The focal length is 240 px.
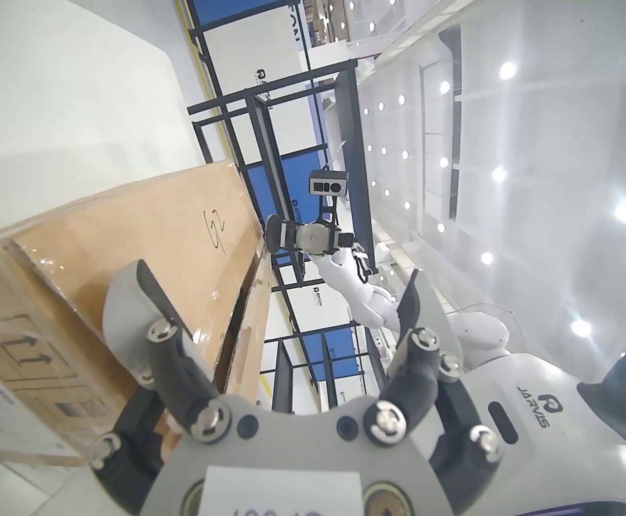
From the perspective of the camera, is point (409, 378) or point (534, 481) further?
point (534, 481)

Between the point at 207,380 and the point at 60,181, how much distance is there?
31.2 cm

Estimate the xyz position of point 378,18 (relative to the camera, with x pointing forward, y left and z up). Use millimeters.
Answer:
(3783, -1385, 4248)

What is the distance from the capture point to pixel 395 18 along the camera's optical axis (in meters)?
3.613

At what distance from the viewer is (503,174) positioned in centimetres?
346.1

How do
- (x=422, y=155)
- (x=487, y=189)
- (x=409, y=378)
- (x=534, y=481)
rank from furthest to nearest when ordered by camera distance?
1. (x=422, y=155)
2. (x=487, y=189)
3. (x=534, y=481)
4. (x=409, y=378)

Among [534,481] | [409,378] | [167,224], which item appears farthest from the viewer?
[534,481]

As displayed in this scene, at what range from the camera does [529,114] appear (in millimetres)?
2854

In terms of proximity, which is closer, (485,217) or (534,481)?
(534,481)

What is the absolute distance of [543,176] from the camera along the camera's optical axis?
294.6cm

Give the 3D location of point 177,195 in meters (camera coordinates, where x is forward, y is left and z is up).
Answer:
(0.176, 0.093, 0.051)

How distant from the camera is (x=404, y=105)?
466.3cm

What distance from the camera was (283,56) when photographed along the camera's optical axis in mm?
2343

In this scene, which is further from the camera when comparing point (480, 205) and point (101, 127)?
point (480, 205)

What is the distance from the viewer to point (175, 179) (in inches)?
7.03

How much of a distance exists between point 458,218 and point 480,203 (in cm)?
58.4

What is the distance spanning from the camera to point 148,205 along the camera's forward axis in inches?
5.64

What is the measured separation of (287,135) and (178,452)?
305.0 cm

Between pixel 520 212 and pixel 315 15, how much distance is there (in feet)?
14.392

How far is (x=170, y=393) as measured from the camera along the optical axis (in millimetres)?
65

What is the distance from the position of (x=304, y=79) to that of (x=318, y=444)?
918 mm

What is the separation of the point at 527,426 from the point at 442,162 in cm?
523.8

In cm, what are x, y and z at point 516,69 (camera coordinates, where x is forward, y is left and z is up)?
(279.6, -291.3, 258.9)
